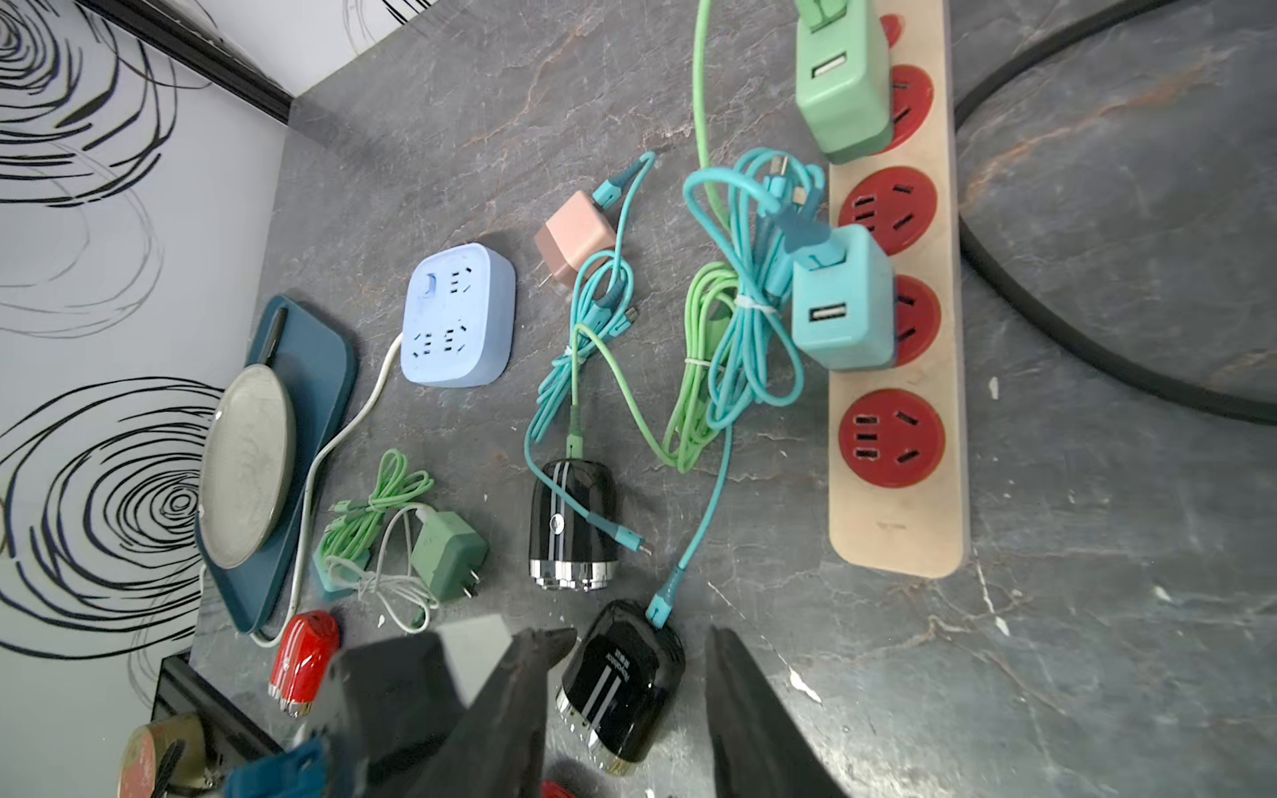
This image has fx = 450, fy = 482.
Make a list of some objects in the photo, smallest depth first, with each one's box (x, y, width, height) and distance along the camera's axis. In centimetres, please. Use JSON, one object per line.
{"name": "blue usb cable", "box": [646, 148, 181, 480], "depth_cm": 13.1}
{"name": "blue white power socket", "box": [791, 225, 106, 146], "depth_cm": 15.3}
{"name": "green usb charger", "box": [795, 0, 98, 164], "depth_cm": 16.4}
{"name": "beige power strip", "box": [829, 0, 141, 578], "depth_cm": 17.5}
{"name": "black electric shaver", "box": [555, 600, 130, 175], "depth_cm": 22.4}
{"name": "black electric shaver", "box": [529, 459, 90, 132], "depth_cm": 24.9}
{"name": "pink usb charger", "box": [535, 159, 107, 129], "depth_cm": 28.9}
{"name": "blue usb cable", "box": [524, 152, 132, 399], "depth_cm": 30.5}
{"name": "blue white power socket", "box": [400, 243, 115, 144], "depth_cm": 32.9}
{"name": "green usb cable", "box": [319, 449, 115, 113], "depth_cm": 36.0}
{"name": "blue tray", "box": [196, 295, 161, 338], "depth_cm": 47.8}
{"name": "white plate", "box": [198, 364, 96, 205], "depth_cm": 49.0}

